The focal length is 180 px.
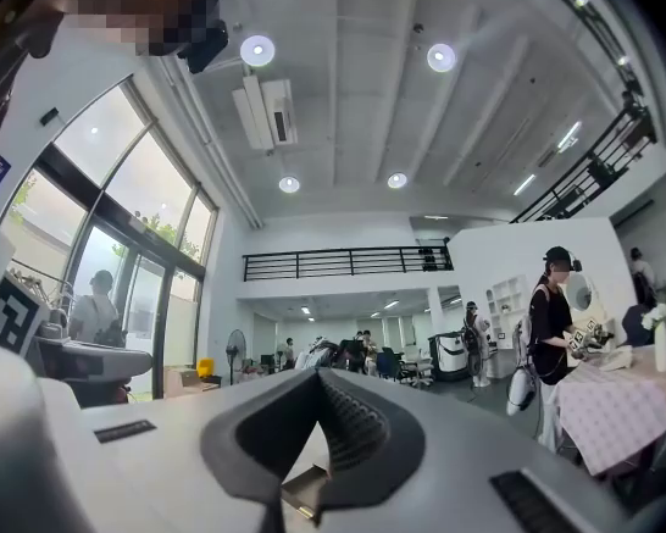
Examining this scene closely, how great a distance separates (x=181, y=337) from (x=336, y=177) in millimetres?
5753

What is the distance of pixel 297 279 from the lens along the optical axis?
14.888ft

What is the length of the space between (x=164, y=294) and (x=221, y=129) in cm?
394.9

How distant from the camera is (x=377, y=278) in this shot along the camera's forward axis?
180.32 inches

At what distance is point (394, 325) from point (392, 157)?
252.84 inches

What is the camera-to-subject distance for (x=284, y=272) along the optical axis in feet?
15.75

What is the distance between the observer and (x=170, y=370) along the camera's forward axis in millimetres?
1947

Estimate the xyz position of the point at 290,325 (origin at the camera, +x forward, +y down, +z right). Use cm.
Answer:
(754.8, 253.5, -181.9)

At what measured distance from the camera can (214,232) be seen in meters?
3.76

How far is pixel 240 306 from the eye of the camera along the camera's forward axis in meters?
4.41

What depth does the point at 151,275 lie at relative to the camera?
2066 millimetres

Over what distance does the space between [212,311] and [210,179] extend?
108.25 inches

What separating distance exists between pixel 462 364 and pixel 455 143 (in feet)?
18.67

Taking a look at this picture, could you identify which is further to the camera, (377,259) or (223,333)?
(377,259)

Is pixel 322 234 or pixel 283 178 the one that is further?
pixel 322 234

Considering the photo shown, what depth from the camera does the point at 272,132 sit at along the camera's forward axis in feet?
10.45

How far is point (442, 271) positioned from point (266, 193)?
5835 millimetres

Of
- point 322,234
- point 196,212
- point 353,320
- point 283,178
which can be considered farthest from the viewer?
point 353,320

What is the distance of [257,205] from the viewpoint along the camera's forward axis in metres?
5.61

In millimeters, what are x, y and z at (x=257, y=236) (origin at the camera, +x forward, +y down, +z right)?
(5269, -946, -2259)

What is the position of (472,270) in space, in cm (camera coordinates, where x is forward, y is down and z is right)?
(382.1, 4.2, 333.0)

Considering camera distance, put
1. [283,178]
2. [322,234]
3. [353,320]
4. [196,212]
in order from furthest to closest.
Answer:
[353,320], [322,234], [283,178], [196,212]

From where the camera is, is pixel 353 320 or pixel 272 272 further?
pixel 353 320
